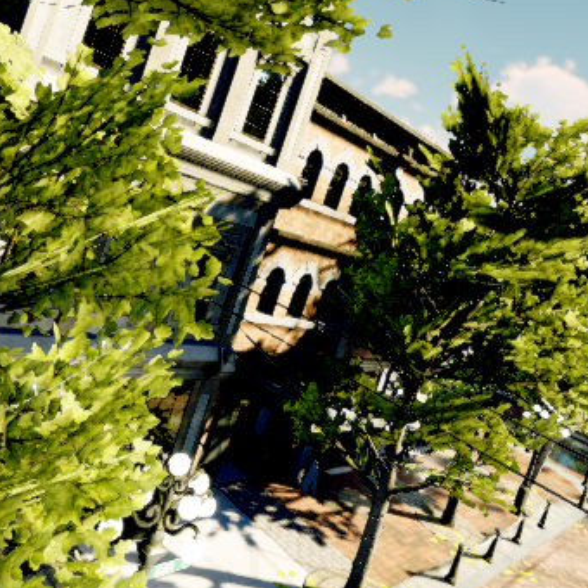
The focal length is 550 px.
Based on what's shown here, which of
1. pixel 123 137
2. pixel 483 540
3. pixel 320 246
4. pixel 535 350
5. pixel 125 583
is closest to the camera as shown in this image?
pixel 125 583

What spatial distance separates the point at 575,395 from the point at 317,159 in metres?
7.23

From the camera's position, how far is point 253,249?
11.4 m

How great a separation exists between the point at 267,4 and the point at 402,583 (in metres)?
12.2

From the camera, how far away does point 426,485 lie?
10.3 metres

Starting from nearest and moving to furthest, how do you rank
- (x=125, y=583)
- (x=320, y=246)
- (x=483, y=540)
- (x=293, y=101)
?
(x=125, y=583) < (x=293, y=101) < (x=320, y=246) < (x=483, y=540)

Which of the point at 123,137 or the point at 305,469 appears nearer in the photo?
the point at 123,137

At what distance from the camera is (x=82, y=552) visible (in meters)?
10.6

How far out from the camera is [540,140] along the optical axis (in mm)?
10041

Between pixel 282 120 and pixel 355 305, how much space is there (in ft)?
14.2

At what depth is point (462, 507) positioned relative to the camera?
17.2 metres

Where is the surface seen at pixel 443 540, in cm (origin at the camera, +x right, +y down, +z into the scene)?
(393, 626, 1489)

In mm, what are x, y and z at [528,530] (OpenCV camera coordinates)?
(7076, 6963, 16990)

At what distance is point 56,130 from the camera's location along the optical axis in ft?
16.2

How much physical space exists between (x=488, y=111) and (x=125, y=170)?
7157mm

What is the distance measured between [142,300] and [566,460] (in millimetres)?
27319

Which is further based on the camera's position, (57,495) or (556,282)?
(556,282)

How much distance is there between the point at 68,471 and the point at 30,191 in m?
2.24

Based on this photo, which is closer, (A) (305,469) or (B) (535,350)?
(B) (535,350)

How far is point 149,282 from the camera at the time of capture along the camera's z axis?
12.1ft

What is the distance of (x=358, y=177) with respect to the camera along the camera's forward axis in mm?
13462

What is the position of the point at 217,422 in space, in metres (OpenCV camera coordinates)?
(-1.68, 2.82, 13.23)

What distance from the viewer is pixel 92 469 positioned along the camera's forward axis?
440 centimetres
